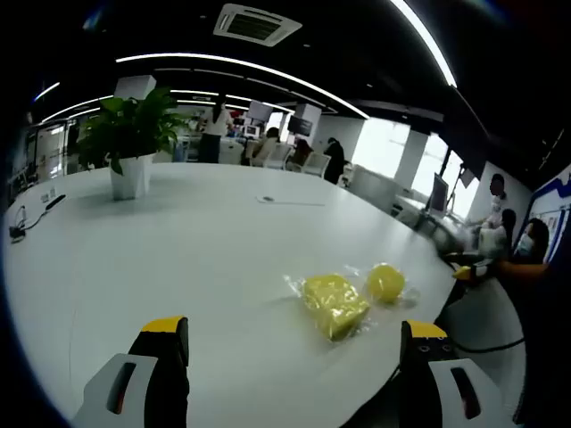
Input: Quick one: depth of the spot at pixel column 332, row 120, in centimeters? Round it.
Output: 584cm
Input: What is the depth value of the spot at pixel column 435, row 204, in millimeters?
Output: 863mm
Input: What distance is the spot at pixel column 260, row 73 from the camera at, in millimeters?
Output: 3498mm
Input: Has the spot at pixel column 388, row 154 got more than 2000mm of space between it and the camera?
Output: Yep
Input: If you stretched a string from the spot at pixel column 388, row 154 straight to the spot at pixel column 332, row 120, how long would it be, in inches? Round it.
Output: 101in
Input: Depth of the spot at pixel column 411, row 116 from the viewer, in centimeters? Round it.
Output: 328cm
